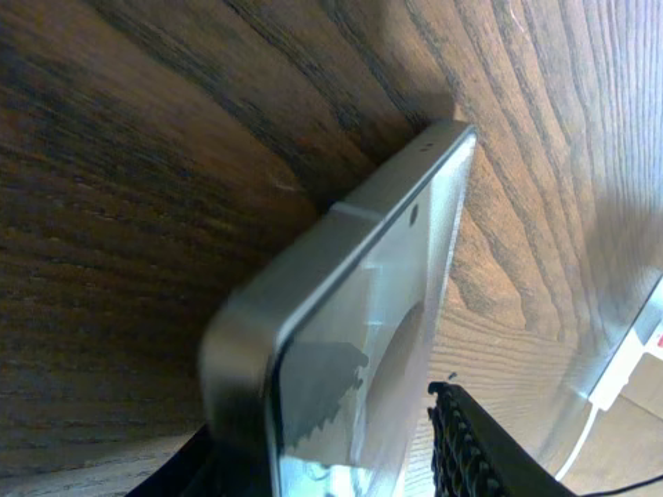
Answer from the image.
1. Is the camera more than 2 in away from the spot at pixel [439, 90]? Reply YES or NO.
YES
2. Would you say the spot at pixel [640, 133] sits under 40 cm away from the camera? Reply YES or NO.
YES
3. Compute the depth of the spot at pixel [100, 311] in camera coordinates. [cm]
Around 6.6 cm.
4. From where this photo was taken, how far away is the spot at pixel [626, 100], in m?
Close to 0.177 m.
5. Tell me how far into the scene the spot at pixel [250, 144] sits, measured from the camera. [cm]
Estimated at 7.0 cm.
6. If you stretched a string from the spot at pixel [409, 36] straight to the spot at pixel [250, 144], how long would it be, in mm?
Around 37 mm.
